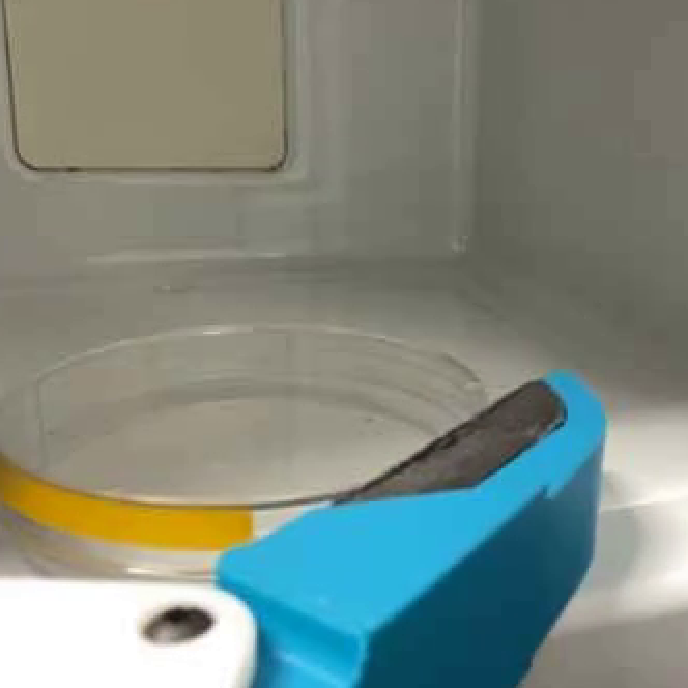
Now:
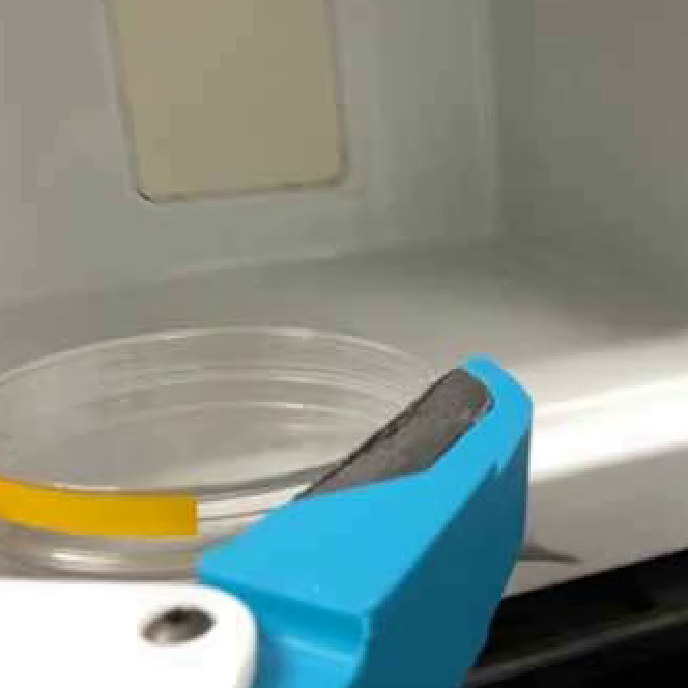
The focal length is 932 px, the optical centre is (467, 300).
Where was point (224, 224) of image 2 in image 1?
[129, 210]
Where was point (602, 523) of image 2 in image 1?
out of view
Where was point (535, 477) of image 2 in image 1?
hidden
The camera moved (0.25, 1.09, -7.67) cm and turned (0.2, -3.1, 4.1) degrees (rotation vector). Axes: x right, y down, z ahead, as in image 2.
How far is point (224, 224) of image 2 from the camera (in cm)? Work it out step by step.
Same point in image 1: (129, 210)
Lens distortion: small
With the camera's turn undone = (129, 210) rotated by (-0.2, 3.1, -4.1) degrees = (180, 237)
Parallax in x = 180 - 224 = -44 px
Pixels from centre = 180 - 467 = -287 px
Depth = (focal length * move right - pixels from centre * move ahead) / parallax = (932 * 0.25 - (-287) * (-7.67)) / (-44) = (233 - 2201.29) / (-44) = -1968.29 / (-44) = 44.7 cm
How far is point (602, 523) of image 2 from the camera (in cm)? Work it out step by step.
Same point in image 1: out of view, so can't triangulate
Depth ~ 22.9 cm
